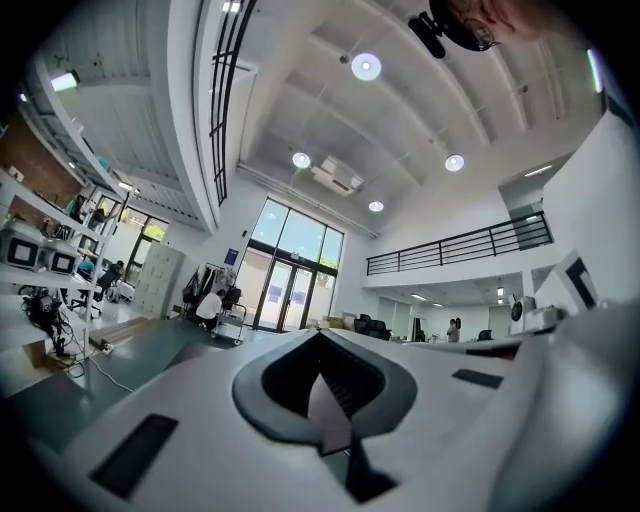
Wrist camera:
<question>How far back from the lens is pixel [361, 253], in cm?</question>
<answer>~670.7 centimeters</answer>
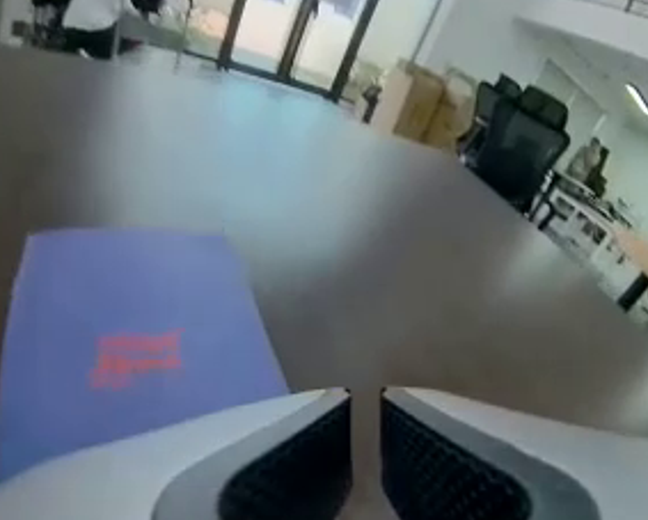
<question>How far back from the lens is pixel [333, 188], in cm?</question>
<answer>~46.9 centimeters</answer>
